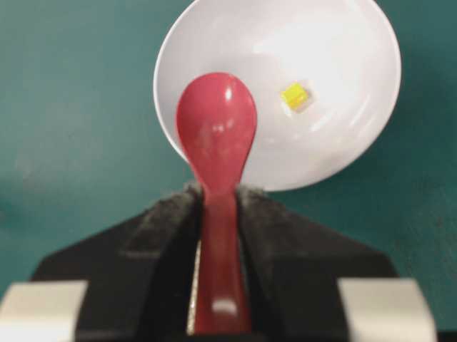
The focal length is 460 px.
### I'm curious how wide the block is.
Approx. 0.015 meters

